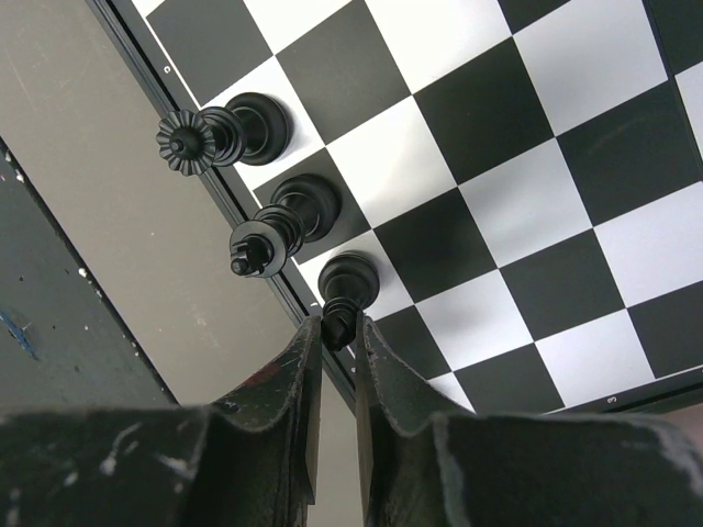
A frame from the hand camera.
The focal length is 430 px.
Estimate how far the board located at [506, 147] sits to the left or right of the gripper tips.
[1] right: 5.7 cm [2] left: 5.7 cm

1

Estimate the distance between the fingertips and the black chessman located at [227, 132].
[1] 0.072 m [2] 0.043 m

1

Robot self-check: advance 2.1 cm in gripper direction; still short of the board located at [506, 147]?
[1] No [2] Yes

2

